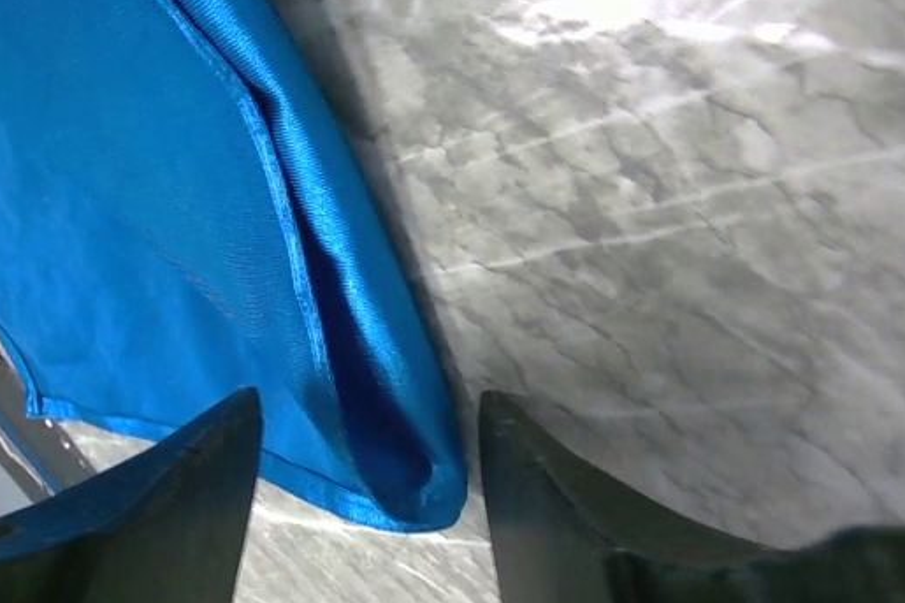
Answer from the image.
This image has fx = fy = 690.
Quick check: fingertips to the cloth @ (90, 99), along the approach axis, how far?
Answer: 68 mm.
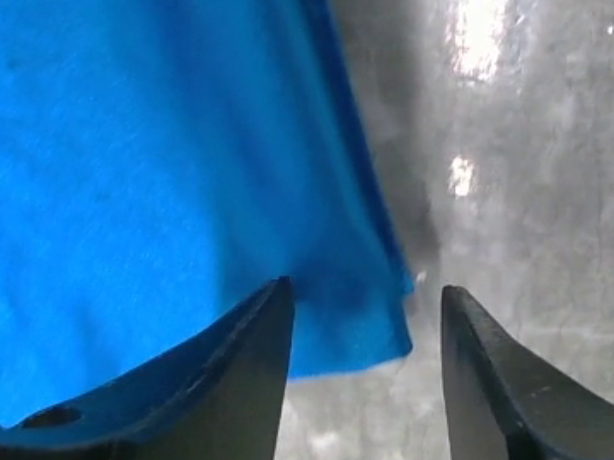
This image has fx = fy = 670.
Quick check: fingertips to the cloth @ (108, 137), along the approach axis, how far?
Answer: 18 mm.
